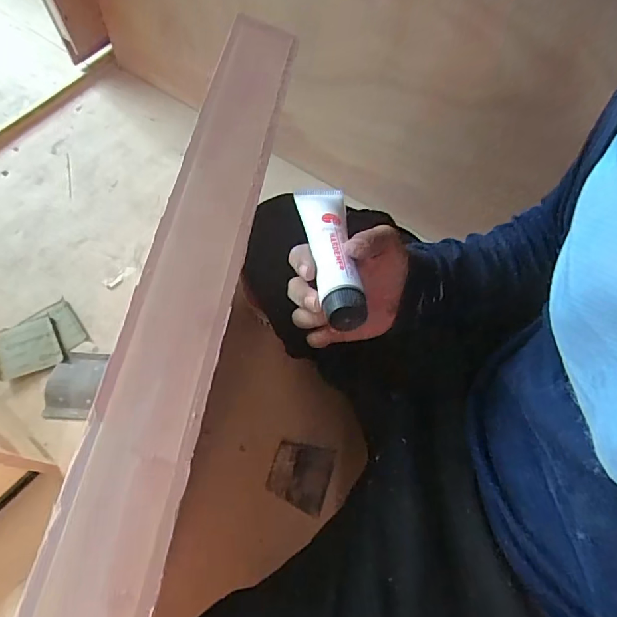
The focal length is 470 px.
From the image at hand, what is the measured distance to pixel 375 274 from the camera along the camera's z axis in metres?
0.418

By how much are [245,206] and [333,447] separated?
0.533m

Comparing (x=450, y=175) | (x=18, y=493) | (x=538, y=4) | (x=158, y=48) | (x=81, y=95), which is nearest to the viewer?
(x=538, y=4)

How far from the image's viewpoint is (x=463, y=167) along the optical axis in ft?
2.992

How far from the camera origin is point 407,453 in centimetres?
44.6

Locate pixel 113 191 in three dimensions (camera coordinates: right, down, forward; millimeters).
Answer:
(-445, -268, 1076)

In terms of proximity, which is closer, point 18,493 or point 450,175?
point 18,493

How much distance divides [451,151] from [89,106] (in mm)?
877

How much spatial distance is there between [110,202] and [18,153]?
0.860 feet

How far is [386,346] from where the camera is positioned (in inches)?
17.87

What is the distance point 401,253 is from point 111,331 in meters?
0.693

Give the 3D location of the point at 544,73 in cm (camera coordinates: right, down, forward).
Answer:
(39.8, -39.6, 79.5)

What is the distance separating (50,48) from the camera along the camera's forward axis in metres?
1.226

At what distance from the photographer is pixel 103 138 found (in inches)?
43.82

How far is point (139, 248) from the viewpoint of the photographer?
39.39 inches

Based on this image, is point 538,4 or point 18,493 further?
point 18,493

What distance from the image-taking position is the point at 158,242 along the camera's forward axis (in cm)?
38.6

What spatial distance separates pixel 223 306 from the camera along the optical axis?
1.261 ft

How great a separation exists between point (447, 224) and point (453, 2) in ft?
1.456

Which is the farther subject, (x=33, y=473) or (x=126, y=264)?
(x=126, y=264)

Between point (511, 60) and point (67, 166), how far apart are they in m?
0.954

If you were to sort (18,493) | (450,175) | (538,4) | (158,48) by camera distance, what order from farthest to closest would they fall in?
(158,48)
(450,175)
(18,493)
(538,4)

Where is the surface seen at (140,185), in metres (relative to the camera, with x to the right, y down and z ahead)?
(-0.385, -0.281, 1.081)
